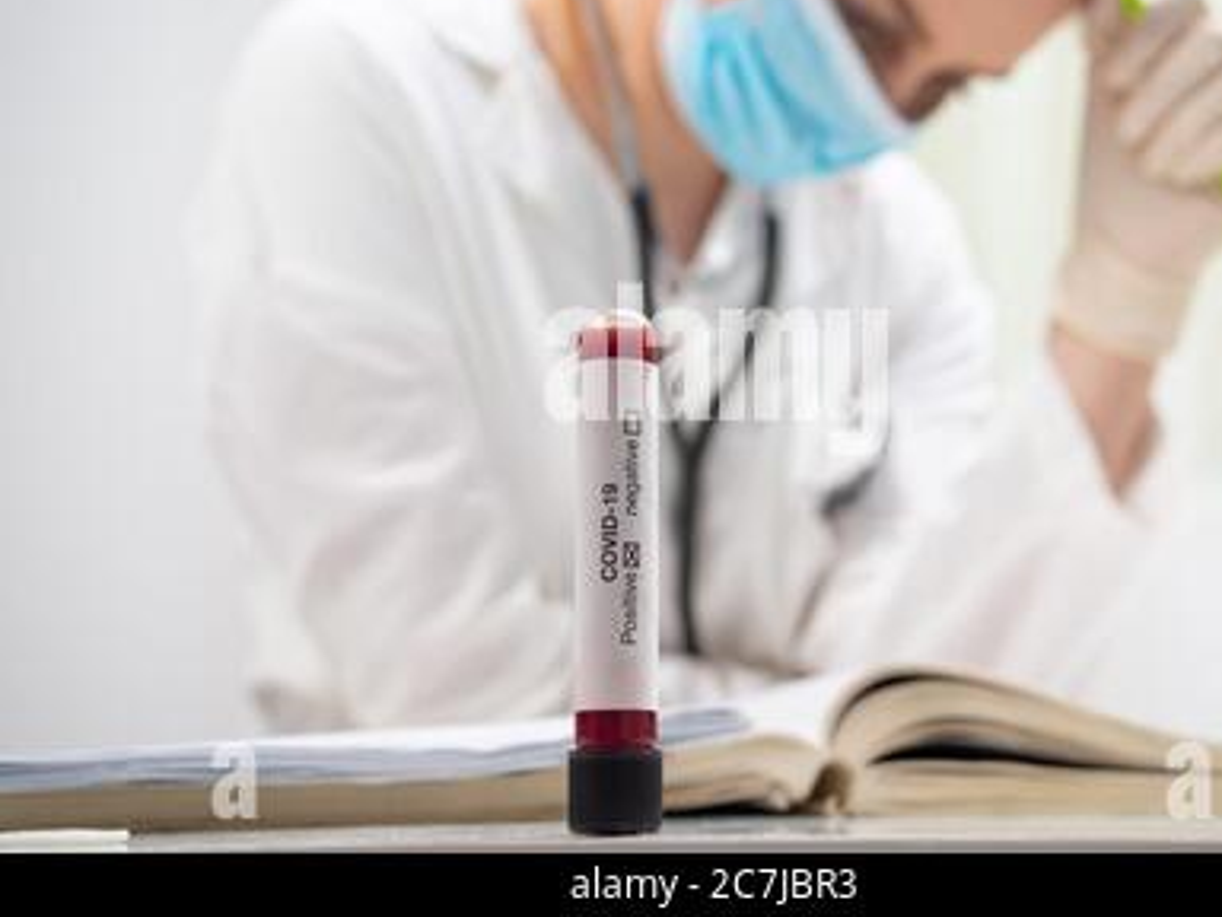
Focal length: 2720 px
Kindly provide the distance between the blue surgical face mask at (x=774, y=81) and the white lab coat at (x=453, y=361).
=> approximately 16.9 centimeters
